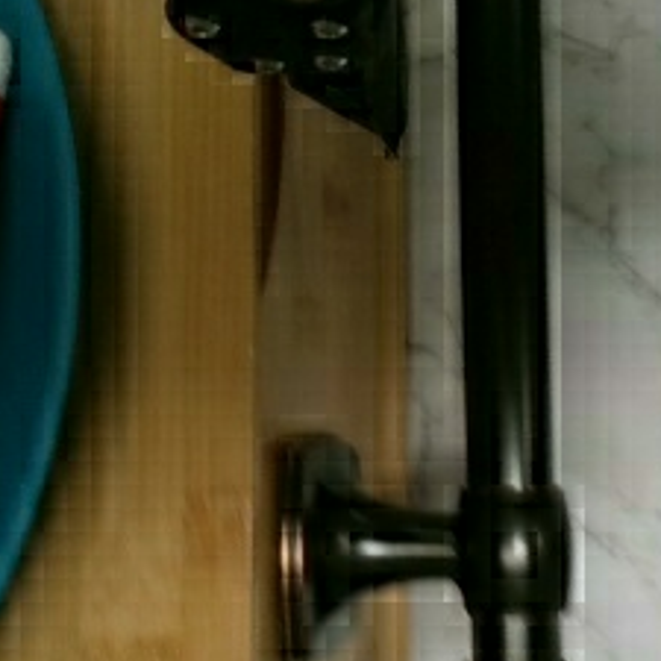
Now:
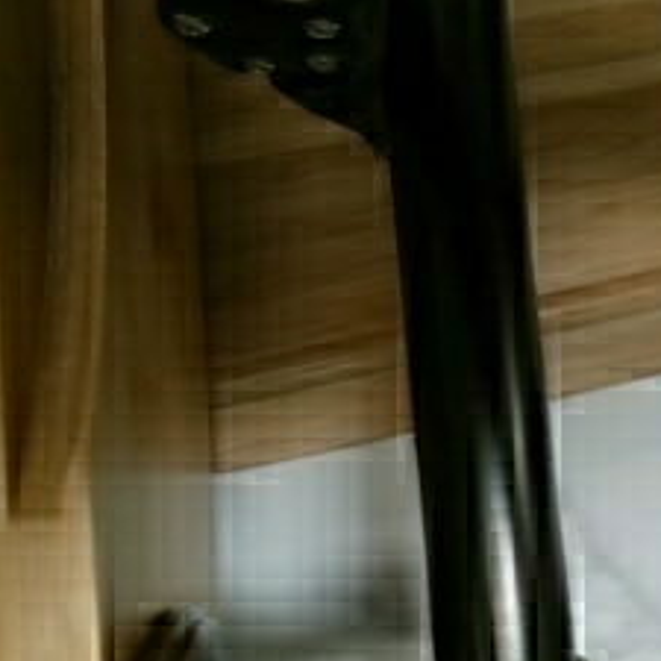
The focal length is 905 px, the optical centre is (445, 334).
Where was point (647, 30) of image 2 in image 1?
out of view
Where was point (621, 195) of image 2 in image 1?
out of view
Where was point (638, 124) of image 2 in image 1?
out of view
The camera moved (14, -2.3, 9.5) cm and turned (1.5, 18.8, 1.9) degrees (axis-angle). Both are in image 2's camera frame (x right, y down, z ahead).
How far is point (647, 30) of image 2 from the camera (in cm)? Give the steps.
Match in image 1: out of view, so can't triangulate
Depth by eye ≈ 22.2 cm
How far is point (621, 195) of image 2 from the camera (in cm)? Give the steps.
Match in image 1: out of view, so can't triangulate
Depth by eye ≈ 21.8 cm
